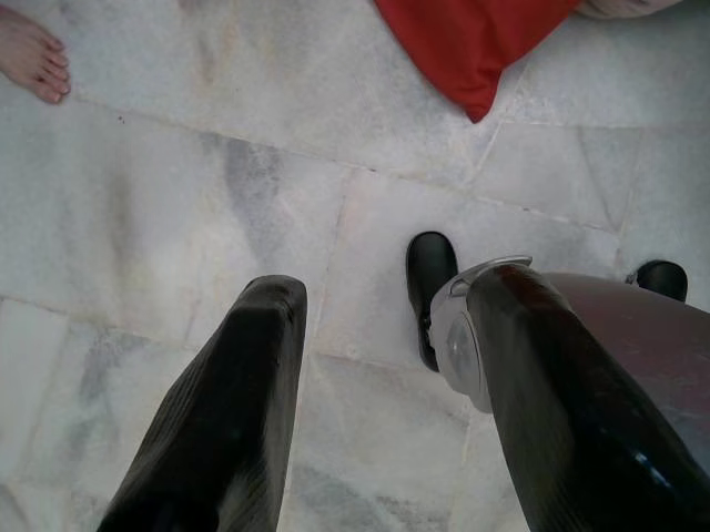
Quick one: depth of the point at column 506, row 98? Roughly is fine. I'd say 24 inches.
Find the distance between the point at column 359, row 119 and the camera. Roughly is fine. Maybe 24 inches.
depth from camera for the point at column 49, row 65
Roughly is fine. 25 inches.
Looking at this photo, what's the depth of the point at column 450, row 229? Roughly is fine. 24 inches or so.
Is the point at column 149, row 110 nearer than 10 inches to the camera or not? no
